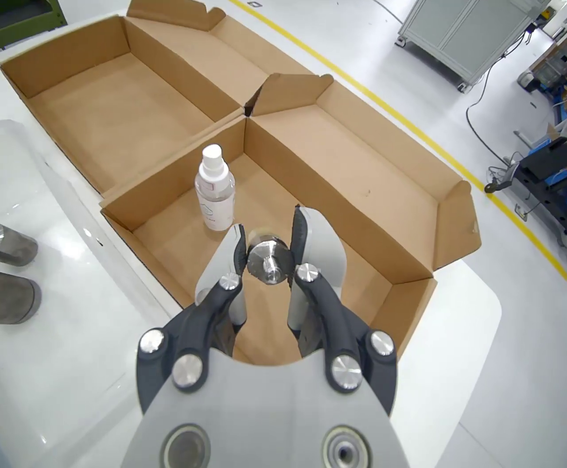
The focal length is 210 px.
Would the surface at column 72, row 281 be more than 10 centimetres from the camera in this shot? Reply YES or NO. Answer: YES.
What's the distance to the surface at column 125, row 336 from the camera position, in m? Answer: Around 0.229 metres.
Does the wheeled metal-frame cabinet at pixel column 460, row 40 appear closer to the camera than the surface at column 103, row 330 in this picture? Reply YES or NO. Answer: NO.
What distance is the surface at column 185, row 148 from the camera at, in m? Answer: Around 0.254 metres.
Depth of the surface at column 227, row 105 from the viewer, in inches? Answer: Around 12.3 inches.
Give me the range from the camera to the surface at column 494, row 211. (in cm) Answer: Around 129.5 centimetres.
